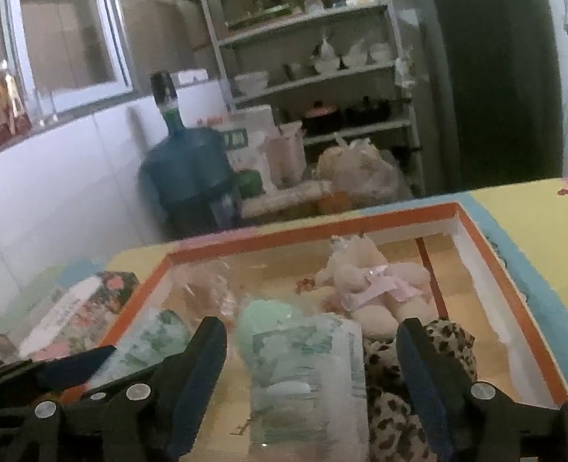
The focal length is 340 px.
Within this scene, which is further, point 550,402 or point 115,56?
point 115,56

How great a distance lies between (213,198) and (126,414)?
1.00m

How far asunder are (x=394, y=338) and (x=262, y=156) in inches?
48.77

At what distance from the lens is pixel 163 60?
1471 millimetres

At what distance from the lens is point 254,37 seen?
178.7cm

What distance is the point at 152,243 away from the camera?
1021 millimetres

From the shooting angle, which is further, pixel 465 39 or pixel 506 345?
pixel 465 39

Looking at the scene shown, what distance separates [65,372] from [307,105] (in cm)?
208.6

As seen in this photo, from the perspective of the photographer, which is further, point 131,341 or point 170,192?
point 170,192

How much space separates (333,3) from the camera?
175.6 cm

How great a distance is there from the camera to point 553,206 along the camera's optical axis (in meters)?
0.28

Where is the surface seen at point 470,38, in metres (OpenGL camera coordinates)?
(0.909, 0.977, -1.329)

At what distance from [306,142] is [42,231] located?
1506mm

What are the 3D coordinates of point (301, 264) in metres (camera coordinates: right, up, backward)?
(0.016, -0.032, -0.319)

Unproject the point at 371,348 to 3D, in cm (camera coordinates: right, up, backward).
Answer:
(4.4, -6.1, -16.6)

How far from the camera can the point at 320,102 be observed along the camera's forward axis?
198.9cm

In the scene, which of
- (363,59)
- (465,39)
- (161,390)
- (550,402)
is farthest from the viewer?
(363,59)

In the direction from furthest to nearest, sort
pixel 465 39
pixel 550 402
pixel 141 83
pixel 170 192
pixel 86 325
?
pixel 465 39, pixel 141 83, pixel 170 192, pixel 86 325, pixel 550 402

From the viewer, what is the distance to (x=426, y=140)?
1.99 m

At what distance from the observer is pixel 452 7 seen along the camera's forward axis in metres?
1.27

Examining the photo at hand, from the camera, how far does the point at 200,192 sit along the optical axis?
1.03 m

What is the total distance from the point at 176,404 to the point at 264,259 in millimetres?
264

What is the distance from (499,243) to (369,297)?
15.8 cm
